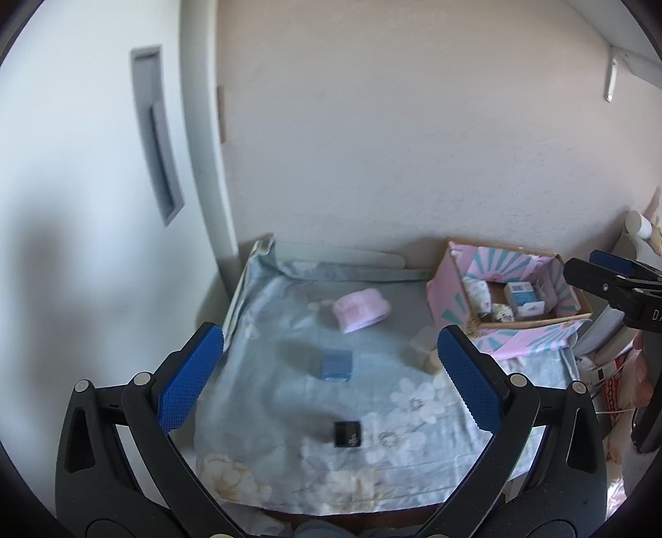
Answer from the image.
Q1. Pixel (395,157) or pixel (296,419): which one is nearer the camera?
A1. Should be pixel (296,419).

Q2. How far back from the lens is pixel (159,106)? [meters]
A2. I'd estimate 0.202 m.

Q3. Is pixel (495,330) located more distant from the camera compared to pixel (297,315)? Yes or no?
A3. no

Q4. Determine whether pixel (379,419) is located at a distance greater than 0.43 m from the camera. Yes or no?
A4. no

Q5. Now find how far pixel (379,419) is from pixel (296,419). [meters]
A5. I'd say 0.110 m.

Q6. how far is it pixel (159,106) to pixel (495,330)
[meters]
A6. Approximately 0.502 m.

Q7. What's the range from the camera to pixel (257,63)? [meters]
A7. Maybe 0.258 m.

